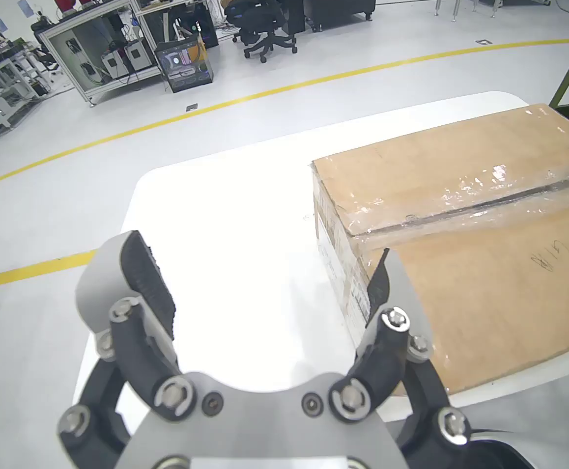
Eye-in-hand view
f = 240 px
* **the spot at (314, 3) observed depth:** 2.71 meters.
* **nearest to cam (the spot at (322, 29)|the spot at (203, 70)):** The spot at (203, 70).
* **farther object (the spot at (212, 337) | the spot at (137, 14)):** The spot at (137, 14).
